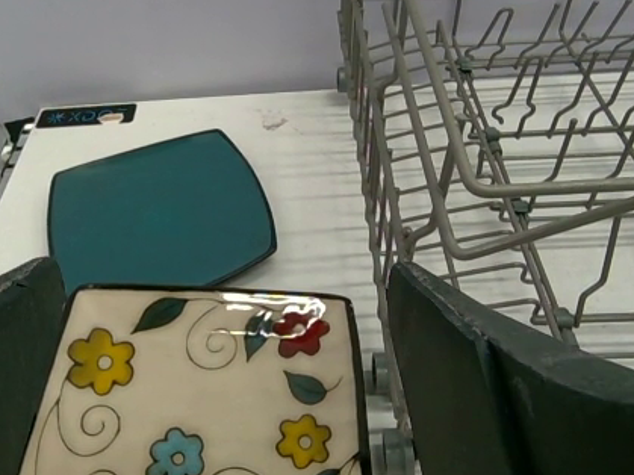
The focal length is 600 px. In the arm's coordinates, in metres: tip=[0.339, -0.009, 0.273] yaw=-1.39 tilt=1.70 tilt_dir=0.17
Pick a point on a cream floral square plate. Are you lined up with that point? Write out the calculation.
Cream floral square plate: pixel (198, 436)
Where the gripper would land if it went straight down: below the image
Offset right in the image ≈ -0.044 m
Offset up in the image ≈ 0.074 m
Image right, in the arm's axes = (cos(yaw), sin(yaw)) = (cos(-1.39), sin(-1.39)) = (0.180, -0.984)
Image up, in the arm's axes = (-sin(yaw), cos(yaw)) = (0.984, 0.180)
Move = offset right × image right + offset up × image up = -0.044 × (0.180, -0.984) + 0.074 × (0.984, 0.180) = (0.065, 0.057) m
Target = tip + move = (0.339, -0.009) + (0.065, 0.057) = (0.404, 0.048) m
Length of the move = √(0.065² + 0.057²) = 0.086 m
Lined up (within 0.02 m)? 0.086 ≥ 0.02, so no
